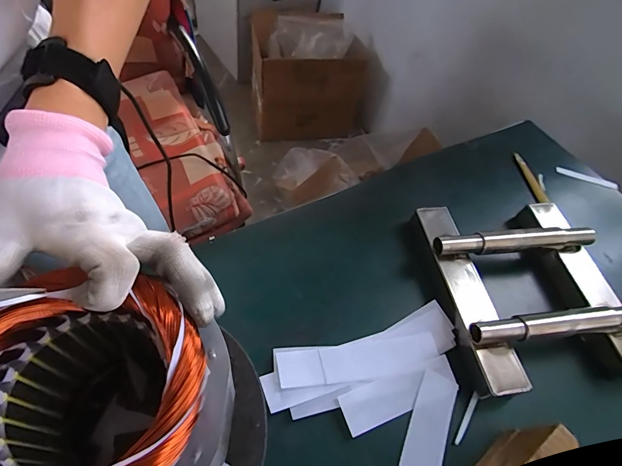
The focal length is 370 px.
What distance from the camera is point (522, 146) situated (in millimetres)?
557

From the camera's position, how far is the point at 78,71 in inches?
8.64

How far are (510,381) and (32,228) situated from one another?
374mm

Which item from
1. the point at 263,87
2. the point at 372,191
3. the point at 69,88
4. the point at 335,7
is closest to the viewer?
the point at 69,88

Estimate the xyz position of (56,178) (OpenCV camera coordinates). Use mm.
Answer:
(-145, -31, 199)

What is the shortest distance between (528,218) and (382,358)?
252 mm

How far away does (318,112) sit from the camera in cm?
139.6

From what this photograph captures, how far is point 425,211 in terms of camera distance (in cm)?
42.3

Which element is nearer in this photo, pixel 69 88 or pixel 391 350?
pixel 69 88

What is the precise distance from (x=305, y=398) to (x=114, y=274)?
0.203 metres

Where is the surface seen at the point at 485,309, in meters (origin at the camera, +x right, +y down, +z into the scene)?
(0.167, 0.073, 0.365)

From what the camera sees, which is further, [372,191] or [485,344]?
[372,191]

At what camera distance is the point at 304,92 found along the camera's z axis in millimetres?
1342

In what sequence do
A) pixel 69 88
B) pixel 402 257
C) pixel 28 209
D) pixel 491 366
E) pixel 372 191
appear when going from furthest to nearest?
1. pixel 372 191
2. pixel 402 257
3. pixel 491 366
4. pixel 69 88
5. pixel 28 209

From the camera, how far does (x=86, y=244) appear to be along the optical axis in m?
0.179

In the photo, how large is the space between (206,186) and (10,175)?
0.461 m

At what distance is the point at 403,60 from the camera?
1.352 meters

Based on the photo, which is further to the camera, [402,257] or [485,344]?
[402,257]

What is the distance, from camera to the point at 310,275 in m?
0.391

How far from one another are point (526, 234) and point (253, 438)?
1.082ft

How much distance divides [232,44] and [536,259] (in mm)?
1461

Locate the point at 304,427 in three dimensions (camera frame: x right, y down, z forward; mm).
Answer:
(-6, 160, 302)

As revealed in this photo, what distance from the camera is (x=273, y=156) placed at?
1.460 meters
